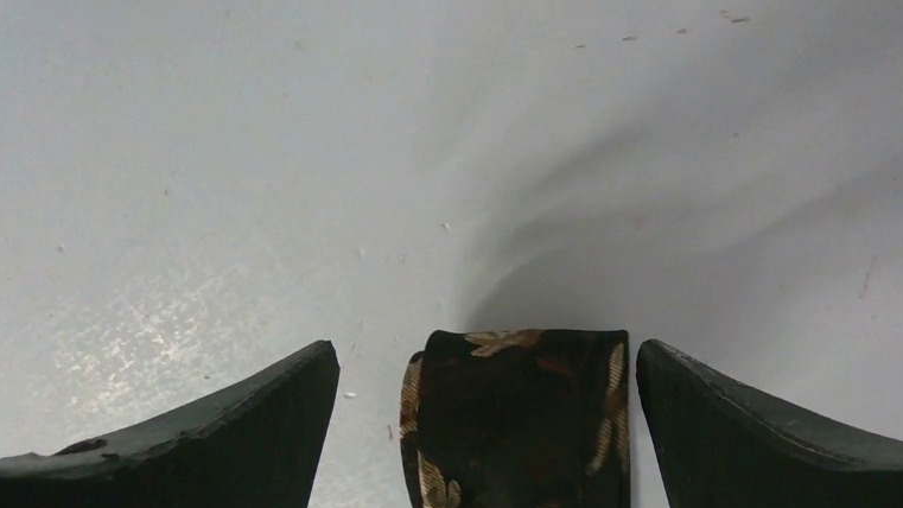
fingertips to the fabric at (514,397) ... 1.8 centimetres
